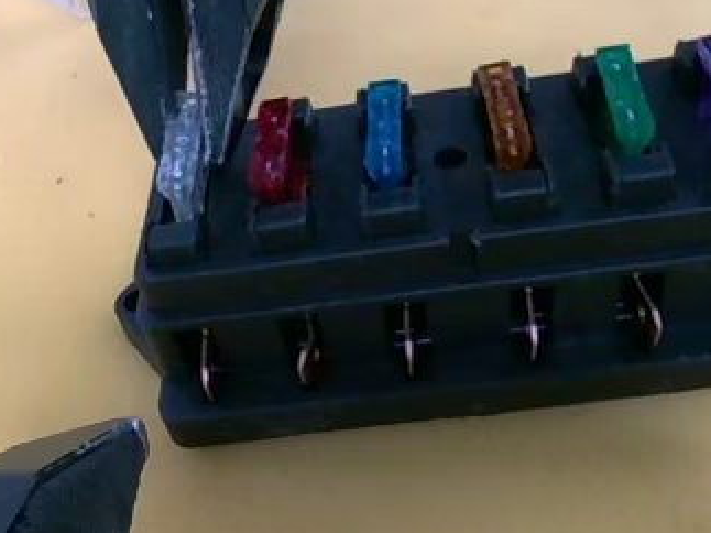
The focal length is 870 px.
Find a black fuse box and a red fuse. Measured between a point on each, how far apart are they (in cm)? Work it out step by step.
Black fuse box: at (602, 272), depth ~ 11.9 cm
Red fuse: at (278, 166), depth ~ 11.8 cm
Gap in the image plane ~ 4.7 cm
Depth gap = 11.9 - 11.8 = 0.1 cm
Straight-line distance = sqrt(gap in the image plane**2 + depth gap**2) = sqrt(4.7**2 + 0.1**2) = 4.7 cm
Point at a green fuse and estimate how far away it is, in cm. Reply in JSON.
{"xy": [630, 115], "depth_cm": 11.8}
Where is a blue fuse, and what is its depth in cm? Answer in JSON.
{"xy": [386, 155], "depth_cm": 11.9}
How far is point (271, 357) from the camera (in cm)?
12.9
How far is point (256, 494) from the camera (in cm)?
12.8
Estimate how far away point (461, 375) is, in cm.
12.8
